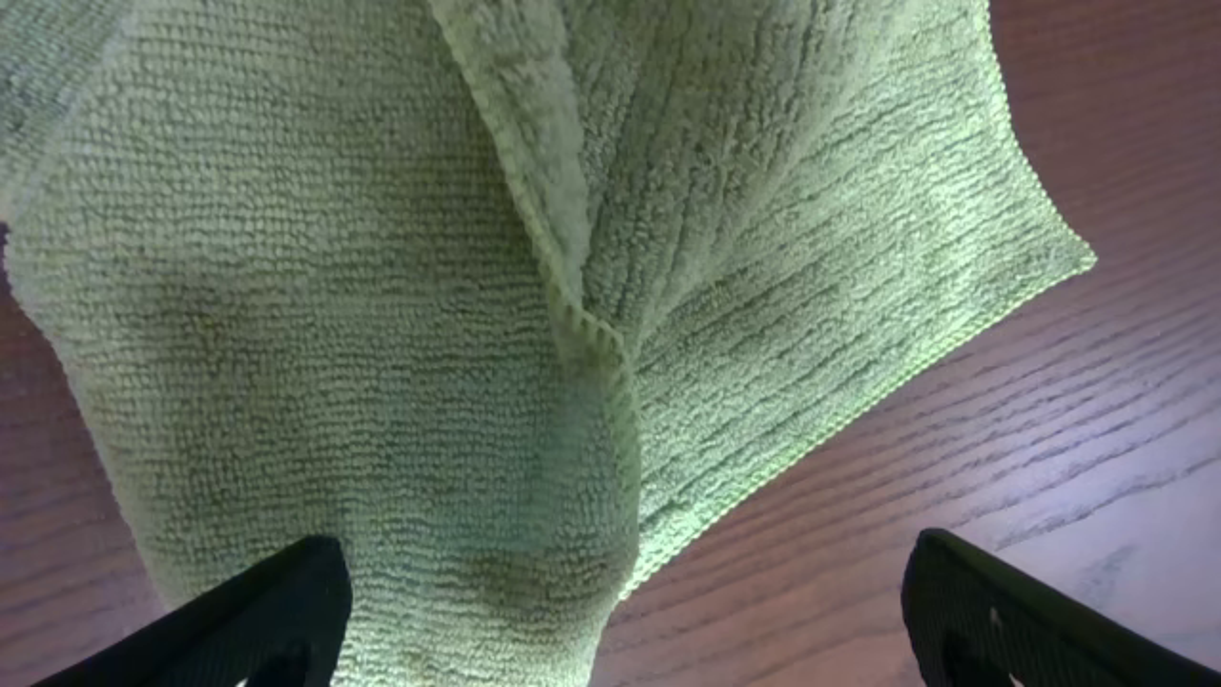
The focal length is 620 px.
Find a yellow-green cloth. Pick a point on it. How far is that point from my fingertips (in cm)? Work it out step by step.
Where the fingertips would meet: pixel (609, 564), depth ≈ 9.5 cm
Yellow-green cloth: pixel (481, 266), depth ≈ 10.9 cm
Forward = object depth - fingertip depth = 10.9 - 9.5 = 1.4 cm
Right of the fingertips ≈ -2.3 cm
Down from the fingertips ≈ -4.8 cm
Straight-line distance = sqrt(forward^2 + right^2 + down^2) = sqrt(1.4^2 + (-2.3)^2 + (-4.8)^2) = 5.5 cm
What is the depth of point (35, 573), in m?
0.10
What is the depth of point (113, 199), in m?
0.09
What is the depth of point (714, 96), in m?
0.11
